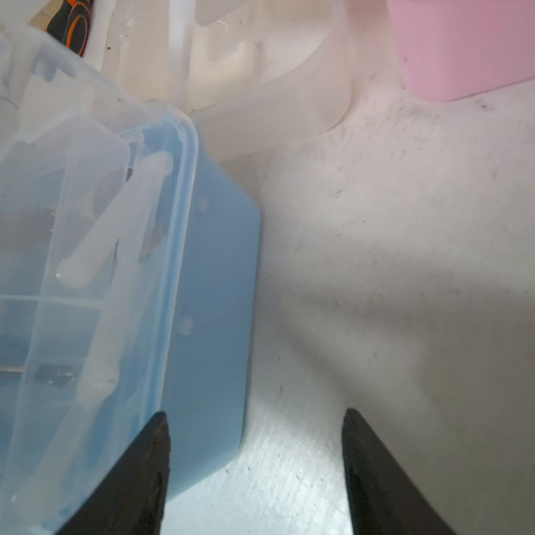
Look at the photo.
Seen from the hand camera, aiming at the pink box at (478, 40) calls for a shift up.
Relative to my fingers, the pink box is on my right.
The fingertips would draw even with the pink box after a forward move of 0.069 meters.
